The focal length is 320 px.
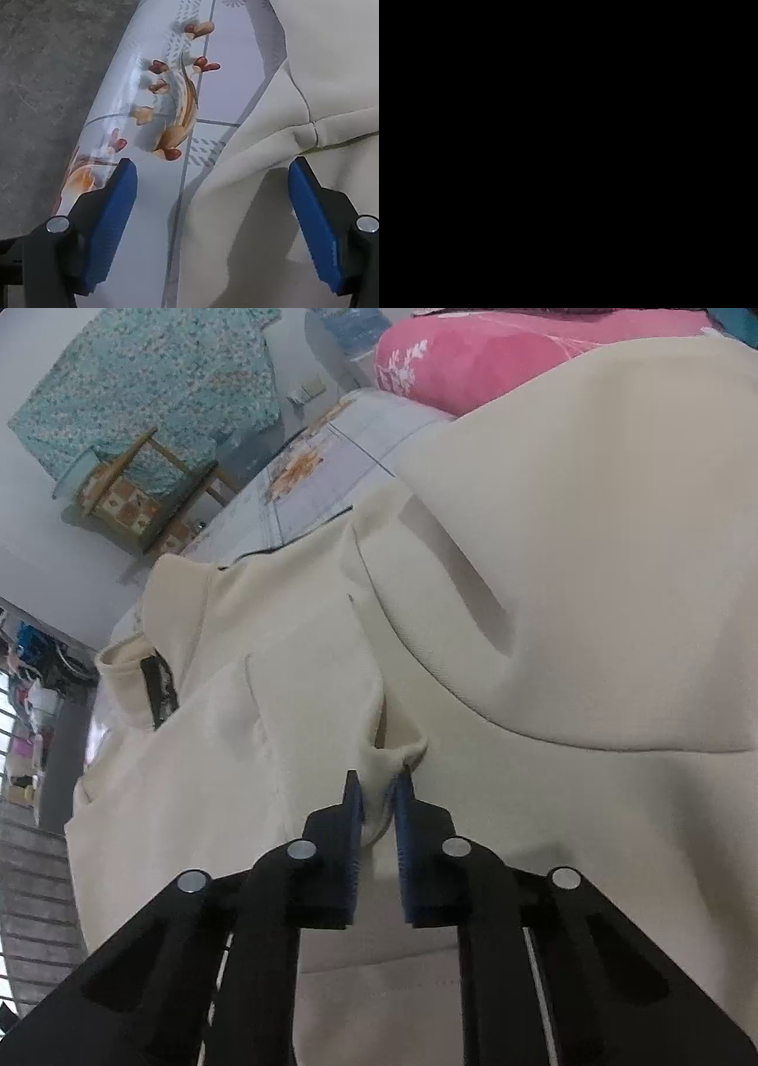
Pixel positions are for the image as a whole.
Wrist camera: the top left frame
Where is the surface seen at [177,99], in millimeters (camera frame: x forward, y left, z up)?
(144, 6, 25)

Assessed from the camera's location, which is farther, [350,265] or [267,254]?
[267,254]

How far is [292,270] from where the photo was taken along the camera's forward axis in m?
0.107

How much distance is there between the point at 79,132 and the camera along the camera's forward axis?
693mm

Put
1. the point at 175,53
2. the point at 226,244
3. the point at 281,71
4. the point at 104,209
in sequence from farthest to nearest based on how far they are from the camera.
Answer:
the point at 175,53 → the point at 281,71 → the point at 226,244 → the point at 104,209

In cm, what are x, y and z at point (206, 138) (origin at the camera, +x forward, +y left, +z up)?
(13.5, -0.7, 0.6)

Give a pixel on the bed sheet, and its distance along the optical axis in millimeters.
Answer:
(202, 48), 155 millimeters

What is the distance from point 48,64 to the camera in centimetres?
77.7

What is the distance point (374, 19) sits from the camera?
13.8 centimetres

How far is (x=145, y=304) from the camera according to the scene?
0.363 feet

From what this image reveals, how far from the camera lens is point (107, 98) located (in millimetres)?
157

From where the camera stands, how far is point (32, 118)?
0.716 metres

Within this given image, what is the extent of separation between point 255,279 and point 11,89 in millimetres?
852

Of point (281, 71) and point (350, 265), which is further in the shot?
point (281, 71)

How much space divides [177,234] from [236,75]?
0.259 feet

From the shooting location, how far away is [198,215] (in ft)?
0.376

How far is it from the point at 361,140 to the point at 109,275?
118mm

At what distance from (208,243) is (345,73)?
0.093 meters
